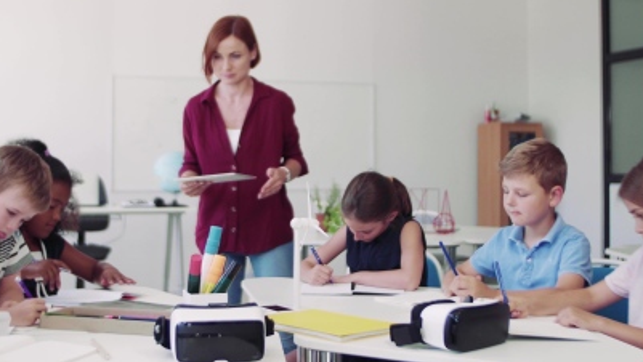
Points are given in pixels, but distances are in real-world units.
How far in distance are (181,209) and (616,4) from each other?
170 inches

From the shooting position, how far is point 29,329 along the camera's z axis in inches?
60.8

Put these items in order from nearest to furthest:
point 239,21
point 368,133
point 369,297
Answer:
point 369,297, point 239,21, point 368,133

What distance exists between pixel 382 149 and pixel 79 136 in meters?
2.69

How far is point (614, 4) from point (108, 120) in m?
4.52

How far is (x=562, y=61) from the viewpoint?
753 centimetres

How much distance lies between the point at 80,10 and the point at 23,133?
109cm

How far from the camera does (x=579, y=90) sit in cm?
731

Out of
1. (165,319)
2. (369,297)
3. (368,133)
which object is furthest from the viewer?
(368,133)

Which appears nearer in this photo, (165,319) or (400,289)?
(165,319)

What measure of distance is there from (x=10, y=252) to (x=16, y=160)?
275 mm

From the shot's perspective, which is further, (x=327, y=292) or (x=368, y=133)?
(x=368, y=133)

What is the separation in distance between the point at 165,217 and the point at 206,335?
5306 millimetres

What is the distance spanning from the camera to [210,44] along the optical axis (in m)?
2.50

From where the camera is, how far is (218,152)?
2622mm

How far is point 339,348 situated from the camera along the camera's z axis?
1.43 m

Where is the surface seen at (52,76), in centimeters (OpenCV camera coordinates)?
(-213, -83, 611)

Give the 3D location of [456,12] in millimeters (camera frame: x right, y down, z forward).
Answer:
(1272, -1603, 7549)

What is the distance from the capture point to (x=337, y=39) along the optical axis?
7060mm

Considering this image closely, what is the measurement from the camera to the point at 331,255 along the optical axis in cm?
254

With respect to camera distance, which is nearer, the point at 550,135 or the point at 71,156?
the point at 71,156

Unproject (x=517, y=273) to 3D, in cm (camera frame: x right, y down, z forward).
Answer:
(51, 24, 213)

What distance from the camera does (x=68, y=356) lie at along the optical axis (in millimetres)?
1289
